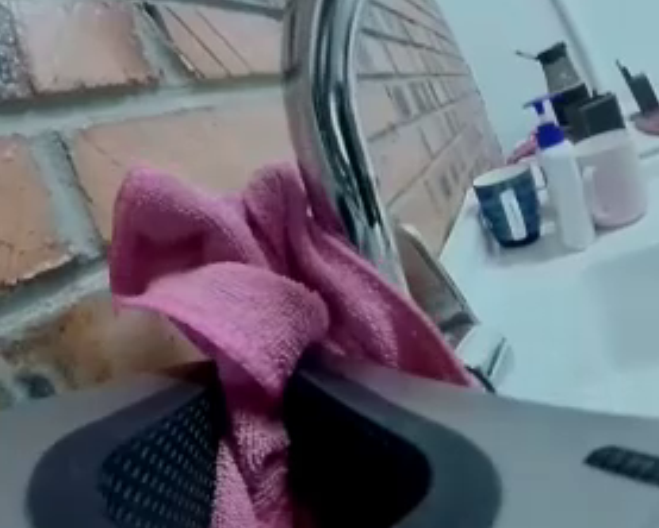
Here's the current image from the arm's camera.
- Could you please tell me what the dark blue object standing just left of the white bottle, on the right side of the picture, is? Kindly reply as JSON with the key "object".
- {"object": "mug"}
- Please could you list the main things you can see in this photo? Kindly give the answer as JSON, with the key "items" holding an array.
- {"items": ["pink cloth", "brick wall", "curved shiny metal pipe", "dark blue mug", "white bottle with a blue pump top", "pale pink mug", "white surface", "dark objects in the background", "grey gripper fingers"]}
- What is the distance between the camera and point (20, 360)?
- 8.5 cm, roughly.
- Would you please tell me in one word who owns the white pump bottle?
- Unknown
